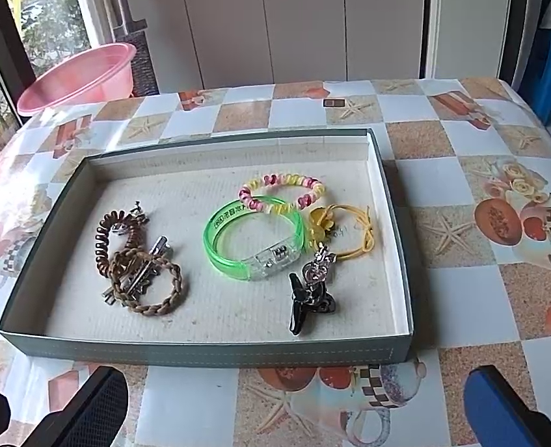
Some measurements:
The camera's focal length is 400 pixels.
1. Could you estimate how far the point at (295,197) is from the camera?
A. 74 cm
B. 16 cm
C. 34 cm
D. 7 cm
C
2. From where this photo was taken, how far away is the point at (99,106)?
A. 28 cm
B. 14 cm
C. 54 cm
C
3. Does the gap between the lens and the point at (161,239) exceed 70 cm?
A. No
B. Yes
A
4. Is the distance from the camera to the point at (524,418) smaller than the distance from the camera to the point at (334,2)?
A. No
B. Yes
B
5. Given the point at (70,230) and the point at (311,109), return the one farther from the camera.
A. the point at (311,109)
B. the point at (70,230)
A
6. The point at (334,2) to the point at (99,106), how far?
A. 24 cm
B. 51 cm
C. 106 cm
C
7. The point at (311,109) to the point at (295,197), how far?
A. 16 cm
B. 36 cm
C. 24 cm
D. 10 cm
A
